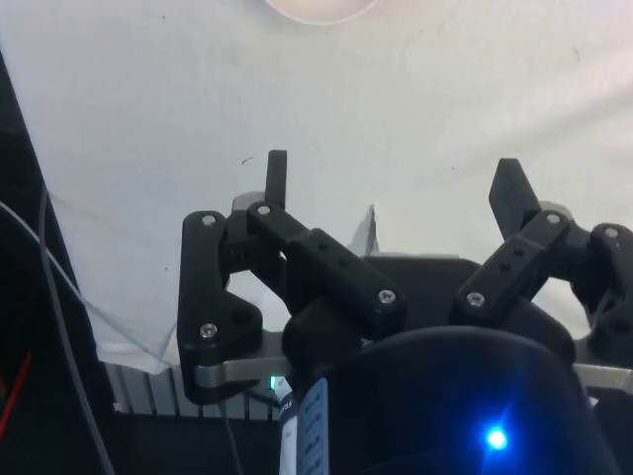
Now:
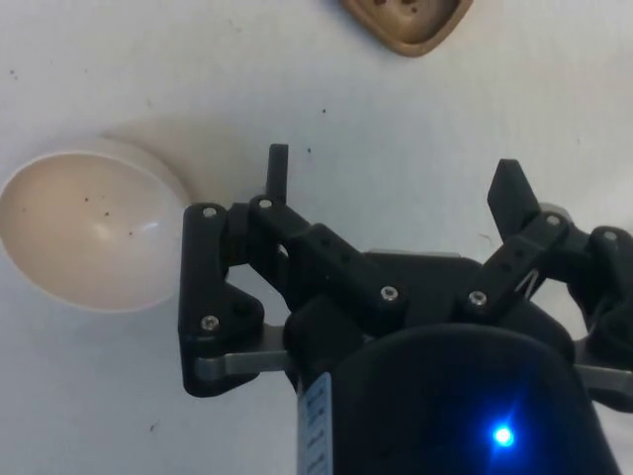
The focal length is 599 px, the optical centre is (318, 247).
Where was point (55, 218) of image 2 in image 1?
out of view
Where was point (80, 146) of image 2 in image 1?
out of view
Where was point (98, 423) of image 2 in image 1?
[200, 145]
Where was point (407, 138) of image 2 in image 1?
out of view
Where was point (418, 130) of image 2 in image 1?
out of view
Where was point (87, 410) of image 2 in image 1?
[197, 129]
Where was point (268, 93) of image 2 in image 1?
out of view
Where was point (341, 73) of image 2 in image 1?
out of view
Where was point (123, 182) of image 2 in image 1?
out of view
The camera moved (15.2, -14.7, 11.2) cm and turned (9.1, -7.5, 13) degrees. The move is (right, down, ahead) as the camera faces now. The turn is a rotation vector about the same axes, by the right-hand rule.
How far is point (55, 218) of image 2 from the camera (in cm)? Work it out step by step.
Same point in image 1: out of view, so can't triangulate
Depth by eye ≈ 40.0 cm
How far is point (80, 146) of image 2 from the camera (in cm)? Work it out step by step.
Same point in image 1: out of view, so can't triangulate
Depth by eye ≈ 34.0 cm
